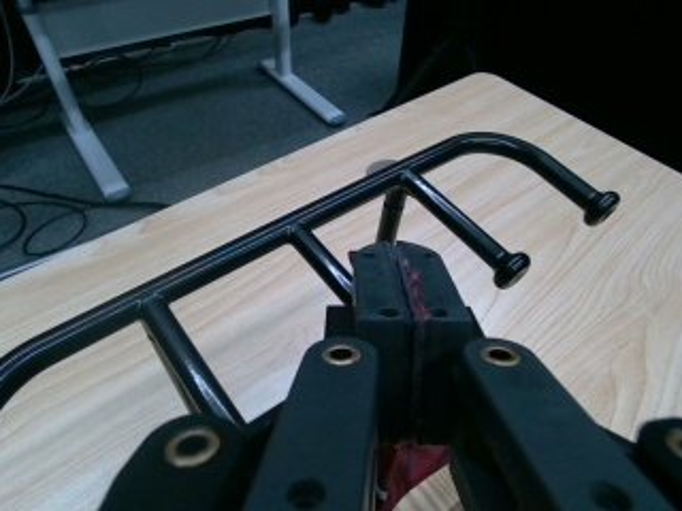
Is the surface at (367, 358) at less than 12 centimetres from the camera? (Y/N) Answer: Y.
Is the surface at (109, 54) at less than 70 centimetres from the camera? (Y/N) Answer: N.
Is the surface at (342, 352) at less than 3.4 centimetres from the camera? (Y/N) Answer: N.
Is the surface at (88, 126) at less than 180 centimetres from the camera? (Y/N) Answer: Y.
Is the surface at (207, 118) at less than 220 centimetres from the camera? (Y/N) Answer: Y.
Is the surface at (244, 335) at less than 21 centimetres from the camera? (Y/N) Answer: N.
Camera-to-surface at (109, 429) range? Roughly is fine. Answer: 28 centimetres.
